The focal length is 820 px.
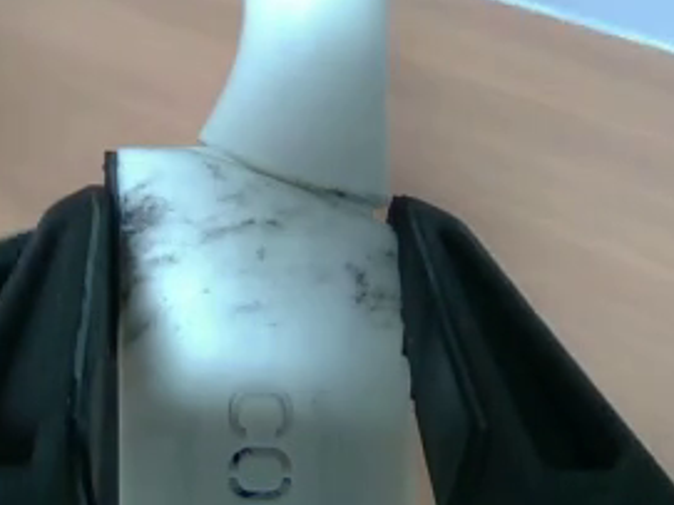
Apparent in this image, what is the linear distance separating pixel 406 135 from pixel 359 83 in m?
0.453

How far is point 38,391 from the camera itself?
84mm

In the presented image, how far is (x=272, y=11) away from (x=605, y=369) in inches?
15.97

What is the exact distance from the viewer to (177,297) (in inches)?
4.58

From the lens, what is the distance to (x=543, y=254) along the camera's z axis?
1.724ft

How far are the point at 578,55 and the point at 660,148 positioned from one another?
0.097m

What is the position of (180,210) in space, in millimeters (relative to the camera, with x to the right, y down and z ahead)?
(-24, -6, 120)

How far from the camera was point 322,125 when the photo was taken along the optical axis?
0.406 feet

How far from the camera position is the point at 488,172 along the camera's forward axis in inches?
22.05

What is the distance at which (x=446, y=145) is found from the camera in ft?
1.883

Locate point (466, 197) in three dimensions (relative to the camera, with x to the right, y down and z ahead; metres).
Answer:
(0.079, -0.036, 0.544)

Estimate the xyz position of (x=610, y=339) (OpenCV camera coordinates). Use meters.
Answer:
(0.151, 0.049, 0.496)

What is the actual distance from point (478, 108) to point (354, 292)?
1.631ft

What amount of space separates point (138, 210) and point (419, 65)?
1.731 feet

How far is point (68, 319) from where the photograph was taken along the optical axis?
0.094 metres

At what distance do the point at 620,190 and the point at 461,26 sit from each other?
0.184m

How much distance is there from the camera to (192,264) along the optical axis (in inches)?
4.65

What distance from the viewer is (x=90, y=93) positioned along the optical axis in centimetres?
58.9
